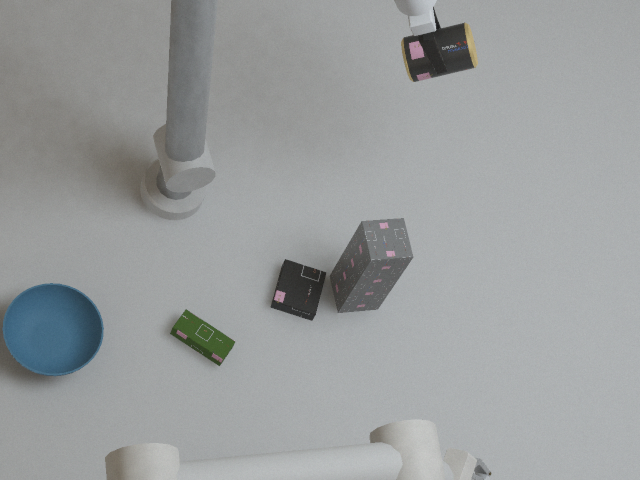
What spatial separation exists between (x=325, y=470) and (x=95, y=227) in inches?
30.79

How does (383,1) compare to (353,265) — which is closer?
(353,265)

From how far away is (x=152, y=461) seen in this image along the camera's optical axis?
185.8cm

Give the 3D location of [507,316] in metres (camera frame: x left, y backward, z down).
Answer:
(-0.331, -2.686, 0.135)

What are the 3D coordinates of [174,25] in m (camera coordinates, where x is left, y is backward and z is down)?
(0.203, -2.128, -0.300)

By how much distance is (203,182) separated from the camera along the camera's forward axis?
252.5 centimetres

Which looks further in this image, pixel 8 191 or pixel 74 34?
pixel 74 34

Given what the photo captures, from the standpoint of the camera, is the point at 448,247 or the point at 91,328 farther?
the point at 448,247

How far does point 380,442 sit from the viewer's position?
80.47 inches

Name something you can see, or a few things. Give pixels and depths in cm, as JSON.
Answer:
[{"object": "can", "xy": [449, 47], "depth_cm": 240.6}]

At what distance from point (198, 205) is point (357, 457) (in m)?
0.742

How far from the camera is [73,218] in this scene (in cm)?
256.4

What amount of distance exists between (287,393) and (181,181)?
15.39 inches

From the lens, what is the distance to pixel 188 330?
249.2cm

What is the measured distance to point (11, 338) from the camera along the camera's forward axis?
2418 millimetres

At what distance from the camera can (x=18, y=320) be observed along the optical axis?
244.1 cm

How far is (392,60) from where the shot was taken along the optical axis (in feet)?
9.434

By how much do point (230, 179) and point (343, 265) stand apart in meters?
0.272
